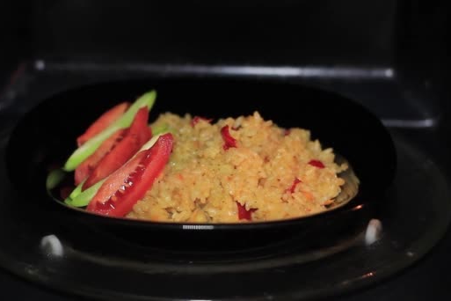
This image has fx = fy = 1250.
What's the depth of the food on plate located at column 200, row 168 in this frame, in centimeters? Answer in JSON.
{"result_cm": 62.4}

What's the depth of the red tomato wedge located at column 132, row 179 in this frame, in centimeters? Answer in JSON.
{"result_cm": 62.3}

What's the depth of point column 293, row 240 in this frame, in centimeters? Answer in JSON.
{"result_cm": 60.8}

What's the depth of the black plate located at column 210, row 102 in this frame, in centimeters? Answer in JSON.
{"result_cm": 72.4}

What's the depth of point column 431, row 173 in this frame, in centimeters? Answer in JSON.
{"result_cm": 67.6}

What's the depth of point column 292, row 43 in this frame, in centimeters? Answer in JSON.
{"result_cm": 79.7}

